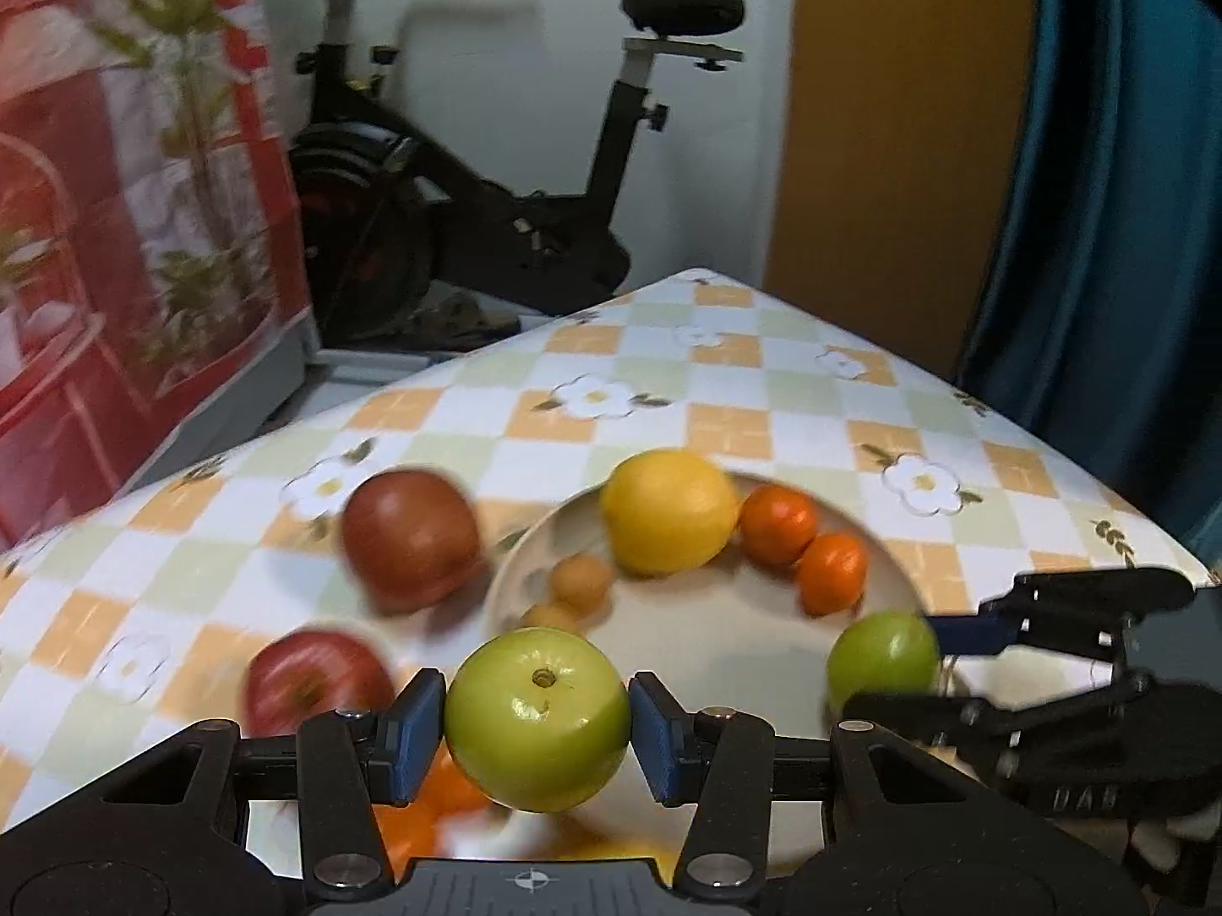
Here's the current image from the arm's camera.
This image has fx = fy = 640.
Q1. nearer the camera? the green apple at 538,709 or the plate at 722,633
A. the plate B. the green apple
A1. B. the green apple

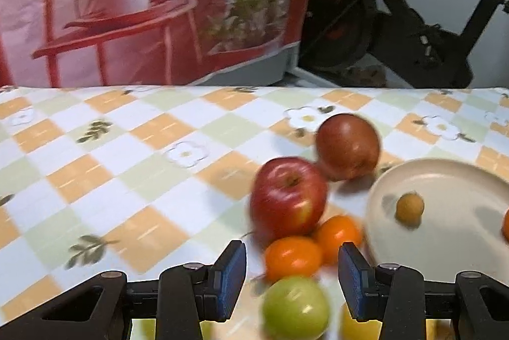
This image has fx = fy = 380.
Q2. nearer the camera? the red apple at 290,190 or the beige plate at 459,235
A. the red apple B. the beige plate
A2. A. the red apple

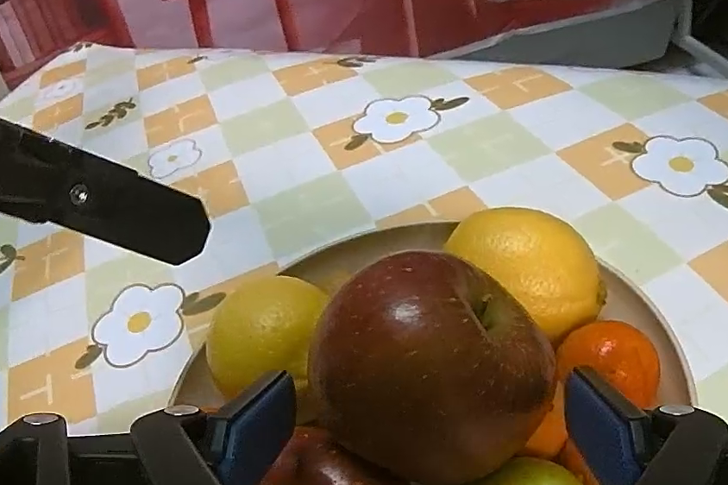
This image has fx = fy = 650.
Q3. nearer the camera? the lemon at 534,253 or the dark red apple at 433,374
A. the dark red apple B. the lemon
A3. A. the dark red apple

